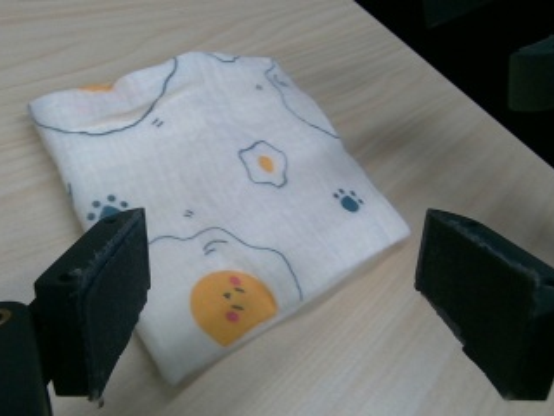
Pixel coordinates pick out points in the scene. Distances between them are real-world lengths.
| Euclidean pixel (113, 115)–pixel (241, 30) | 159mm |
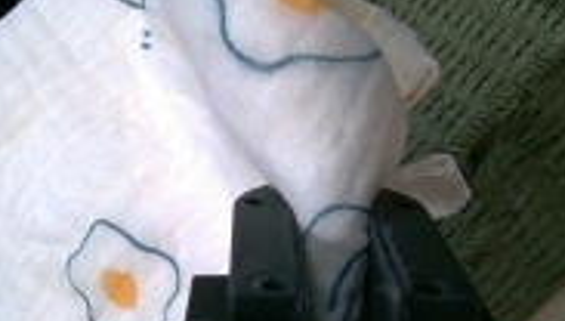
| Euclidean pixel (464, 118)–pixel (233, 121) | 276mm |
